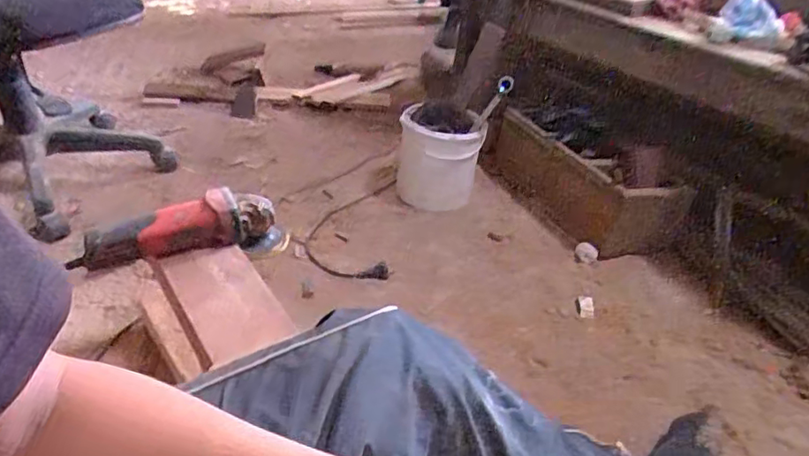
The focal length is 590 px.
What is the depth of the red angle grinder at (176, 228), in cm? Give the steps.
Edge pixels: (66, 263), (288, 243)
Actual size ≈ 32.8 cm
Size in the image = √((288 − 66)² + (263 − 243)²) = 223 px
Depth = focal length × actual size / size in the image = 590 × 32.8 / 223 = 86.8 cm
